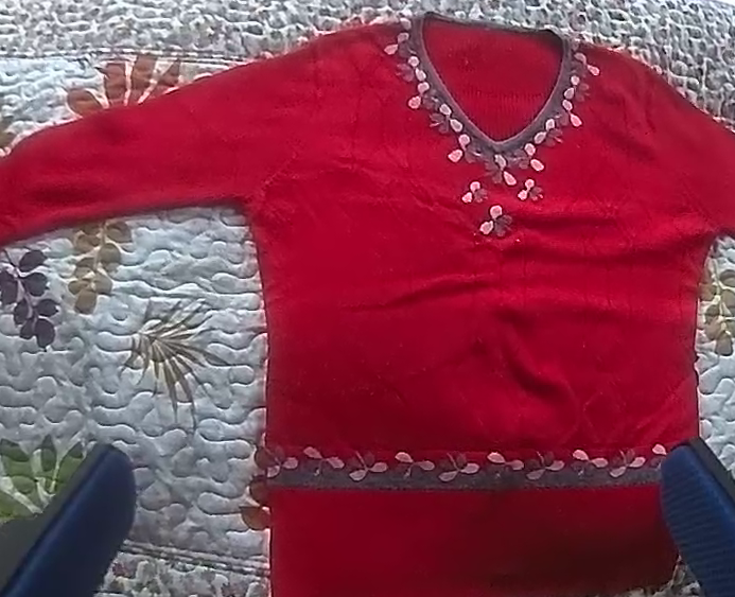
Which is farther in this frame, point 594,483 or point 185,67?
point 185,67

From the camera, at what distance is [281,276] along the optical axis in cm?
57.7

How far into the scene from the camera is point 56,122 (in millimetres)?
597

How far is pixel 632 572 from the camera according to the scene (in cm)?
53.9

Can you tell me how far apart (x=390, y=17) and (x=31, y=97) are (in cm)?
39.7

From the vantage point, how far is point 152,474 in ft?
1.729

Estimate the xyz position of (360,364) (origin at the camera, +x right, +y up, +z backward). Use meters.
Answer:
(-0.006, -0.056, -0.558)

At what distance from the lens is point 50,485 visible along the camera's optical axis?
1.720 ft

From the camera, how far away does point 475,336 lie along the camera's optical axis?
567 millimetres

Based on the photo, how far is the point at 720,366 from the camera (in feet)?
1.878

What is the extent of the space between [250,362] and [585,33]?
49.2 cm

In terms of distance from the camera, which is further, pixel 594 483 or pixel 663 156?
pixel 663 156

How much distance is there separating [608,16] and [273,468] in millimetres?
587

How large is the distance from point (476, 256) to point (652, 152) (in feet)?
0.760

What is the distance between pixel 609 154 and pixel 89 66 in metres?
0.555

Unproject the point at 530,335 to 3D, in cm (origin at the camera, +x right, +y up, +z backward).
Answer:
(14.5, -3.4, -56.8)

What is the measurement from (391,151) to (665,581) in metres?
0.502

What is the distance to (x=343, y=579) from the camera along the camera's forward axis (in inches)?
20.54

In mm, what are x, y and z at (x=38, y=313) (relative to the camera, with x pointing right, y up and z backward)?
(-301, -17, -544)

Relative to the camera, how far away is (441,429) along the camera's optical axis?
54.9cm
